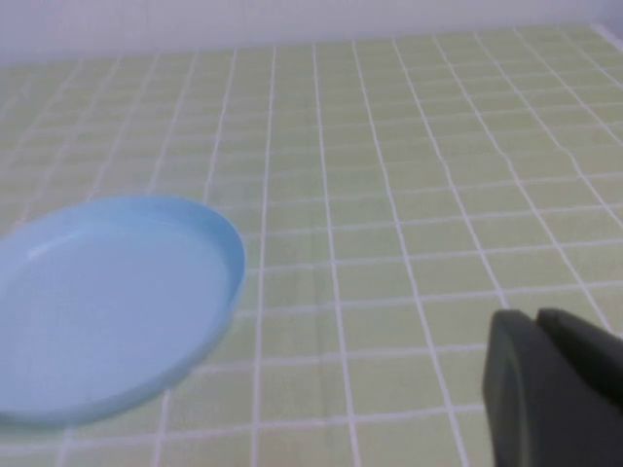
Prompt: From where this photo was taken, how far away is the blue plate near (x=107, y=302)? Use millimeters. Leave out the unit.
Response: 362

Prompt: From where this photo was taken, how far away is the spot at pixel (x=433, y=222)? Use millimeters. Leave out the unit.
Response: 407

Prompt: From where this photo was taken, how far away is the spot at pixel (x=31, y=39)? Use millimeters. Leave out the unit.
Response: 698

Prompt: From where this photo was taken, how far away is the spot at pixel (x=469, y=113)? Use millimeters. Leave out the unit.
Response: 535

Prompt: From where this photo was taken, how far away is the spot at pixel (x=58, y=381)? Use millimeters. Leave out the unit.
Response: 315

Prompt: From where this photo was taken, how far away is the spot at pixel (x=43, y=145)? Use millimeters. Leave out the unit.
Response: 530

